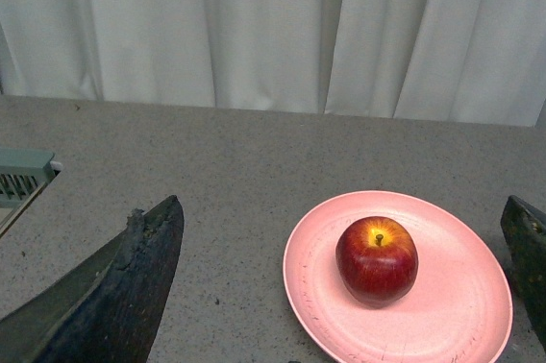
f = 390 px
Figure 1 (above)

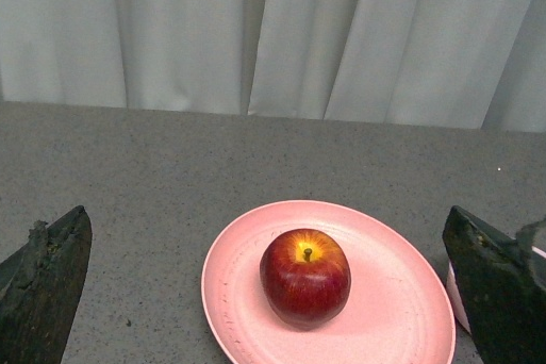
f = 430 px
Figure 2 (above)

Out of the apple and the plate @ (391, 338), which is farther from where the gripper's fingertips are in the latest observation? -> the plate
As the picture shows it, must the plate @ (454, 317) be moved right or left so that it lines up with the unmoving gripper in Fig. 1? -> left
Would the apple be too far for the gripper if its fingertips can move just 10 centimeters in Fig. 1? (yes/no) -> yes
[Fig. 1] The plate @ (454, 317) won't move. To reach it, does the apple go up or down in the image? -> down
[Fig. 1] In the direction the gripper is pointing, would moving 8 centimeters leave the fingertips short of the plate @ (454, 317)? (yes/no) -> yes
